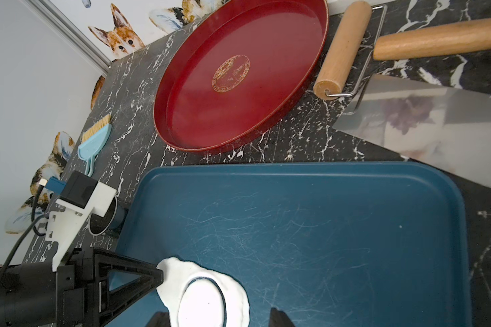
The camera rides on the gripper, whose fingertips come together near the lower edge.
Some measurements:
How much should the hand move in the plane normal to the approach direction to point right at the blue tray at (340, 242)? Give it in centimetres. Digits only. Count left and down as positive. -10.6, 3.7
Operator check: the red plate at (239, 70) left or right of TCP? right
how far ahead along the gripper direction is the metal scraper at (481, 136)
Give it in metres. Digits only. 0.120
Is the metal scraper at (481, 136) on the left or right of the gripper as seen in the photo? right
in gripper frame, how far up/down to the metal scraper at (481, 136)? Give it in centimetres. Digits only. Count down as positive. -4.6
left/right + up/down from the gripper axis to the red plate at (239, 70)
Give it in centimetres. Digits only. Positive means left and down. -2.9, -9.2
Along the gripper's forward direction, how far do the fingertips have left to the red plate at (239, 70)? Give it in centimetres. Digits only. 35.3
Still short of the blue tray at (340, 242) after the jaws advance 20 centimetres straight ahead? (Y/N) N
